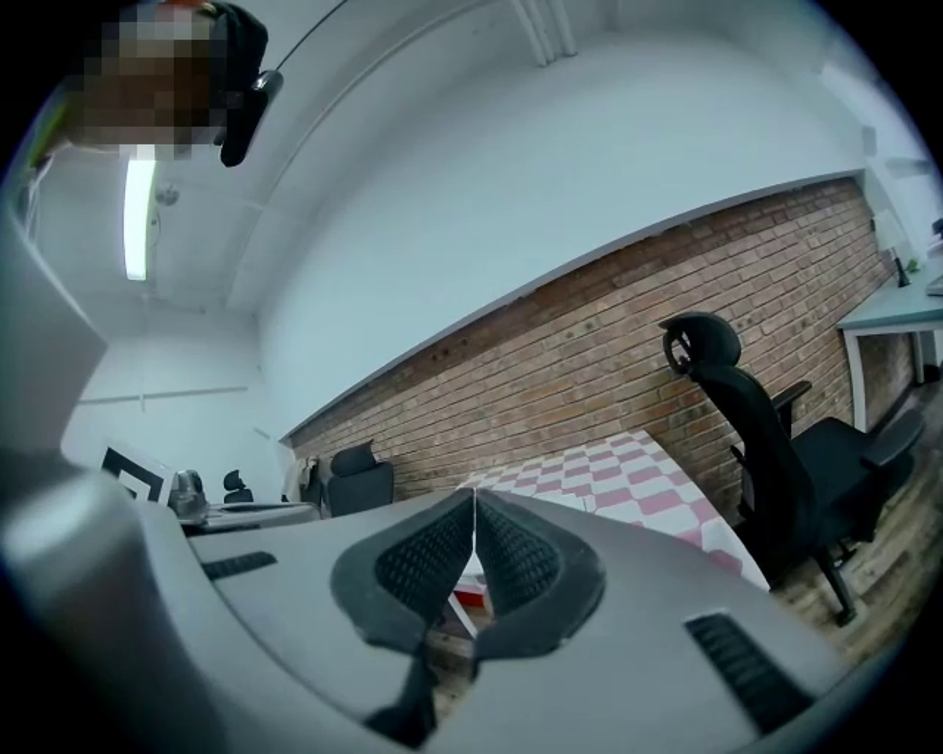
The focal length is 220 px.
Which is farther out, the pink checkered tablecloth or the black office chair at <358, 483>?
the black office chair

